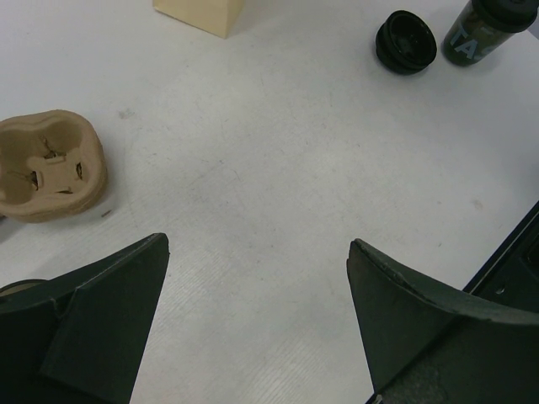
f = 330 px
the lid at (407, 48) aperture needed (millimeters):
85
